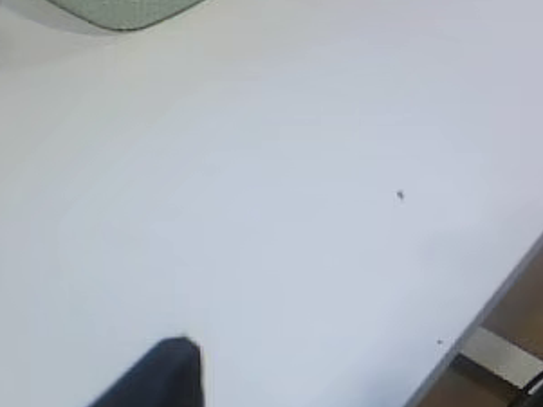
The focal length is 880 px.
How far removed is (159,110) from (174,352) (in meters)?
0.513

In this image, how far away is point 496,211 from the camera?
53.8cm

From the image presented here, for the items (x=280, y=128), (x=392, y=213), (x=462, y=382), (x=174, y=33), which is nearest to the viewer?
(x=392, y=213)

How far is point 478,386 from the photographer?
1257 millimetres

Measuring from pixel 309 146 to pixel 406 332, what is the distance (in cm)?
16.1

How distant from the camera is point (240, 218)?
0.542 meters

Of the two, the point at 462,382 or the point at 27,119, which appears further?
the point at 462,382

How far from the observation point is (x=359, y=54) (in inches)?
25.89

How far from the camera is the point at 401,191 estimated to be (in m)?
0.553

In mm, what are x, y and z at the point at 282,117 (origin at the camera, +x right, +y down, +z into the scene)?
(7, -59, 608)

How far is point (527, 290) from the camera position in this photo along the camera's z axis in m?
1.401

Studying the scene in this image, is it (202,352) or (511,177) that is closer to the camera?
(202,352)

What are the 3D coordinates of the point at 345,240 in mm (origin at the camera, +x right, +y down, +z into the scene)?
(44, 22, 525)

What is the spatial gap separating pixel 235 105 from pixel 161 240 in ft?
0.428

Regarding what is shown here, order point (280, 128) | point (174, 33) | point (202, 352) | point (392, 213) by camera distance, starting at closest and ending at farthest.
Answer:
point (202, 352) → point (392, 213) → point (280, 128) → point (174, 33)

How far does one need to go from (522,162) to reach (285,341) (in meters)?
0.207

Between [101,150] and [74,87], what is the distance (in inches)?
2.88

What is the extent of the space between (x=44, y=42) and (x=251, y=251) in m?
0.266

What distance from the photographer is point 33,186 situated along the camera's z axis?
0.569 m

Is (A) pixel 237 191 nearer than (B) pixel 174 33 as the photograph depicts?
Yes

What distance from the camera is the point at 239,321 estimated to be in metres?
0.488

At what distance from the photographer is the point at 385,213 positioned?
54.1 cm

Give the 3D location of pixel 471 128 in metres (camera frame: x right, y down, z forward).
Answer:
(0.136, -0.051, 0.593)
